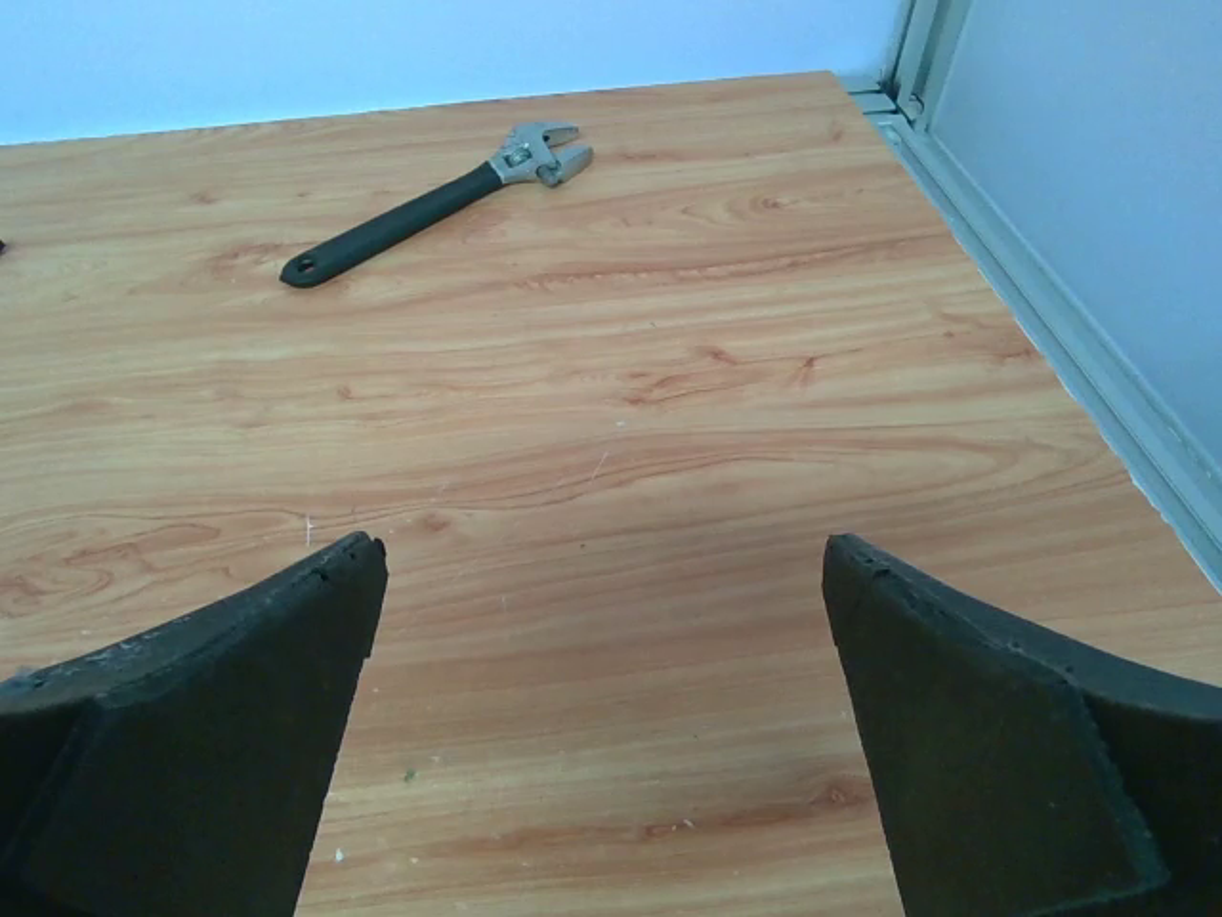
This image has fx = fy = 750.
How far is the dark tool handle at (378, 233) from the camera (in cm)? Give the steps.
Real size ≈ 13.1 cm
Opposite edges: (282, 282), (498, 174)
Size in the image = sqrt((498 - 282)^2 + (282 - 174)^2) = 241 px
Distance = focal length * real size / size in the image = 750 * 13.1 / 241 = 40.8 cm
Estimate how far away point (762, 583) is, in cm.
25.3
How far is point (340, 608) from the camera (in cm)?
12.7
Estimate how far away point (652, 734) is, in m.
0.22
